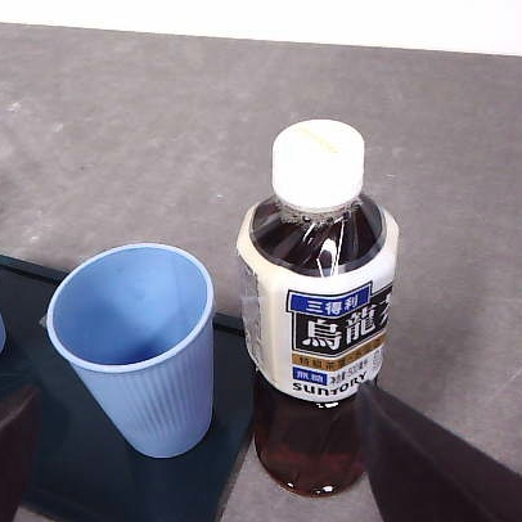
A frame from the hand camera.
Horizontal move in the image needed to bring the dark tea bottle to the blue cup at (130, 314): left.
the blue cup is the destination; in depth from the camera, the dark tea bottle goes farther
To reach the tray at (156, 509), the dark tea bottle would have to move horizontally in the image, toward the left.
the depth move for the dark tea bottle to reach the tray at (156, 509), relative to the camera, is farther
Toward the tray at (156, 509), the blue cup must move in the image in this vertical direction: down.
The way the dark tea bottle must go, vertically in the frame, to land at the tray at (156, 509) is down.
